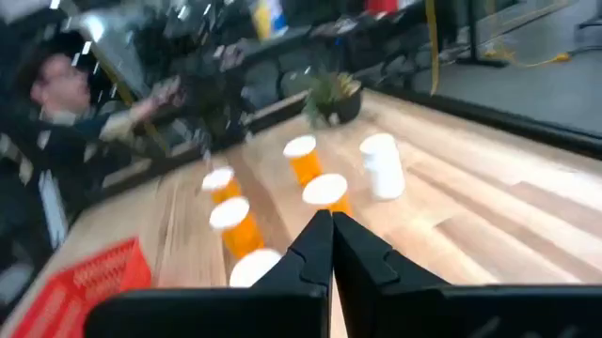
Question: What's the z-distance of the table located at (x=198, y=242) from the camera? Measure in centimeters.
Answer: Somewhere near 43.3 cm.

Question: How far does the point at (x=553, y=71) sit from the table located at (x=198, y=242)? Measure in centimeters.
Answer: My estimate is 295.4 cm.

Question: Would you say the point at (x=243, y=170) is behind the point at (x=217, y=271), depth-wise, from the camera's view?
Answer: yes

Question: I'd like the distance from the camera to the point at (x=388, y=159). Measure in centimeters.
Answer: It's 34.8 cm away.

Question: What's the distance from my viewpoint to the point at (x=558, y=225)? Measure in centimeters.
Answer: I'd estimate 26.7 cm.

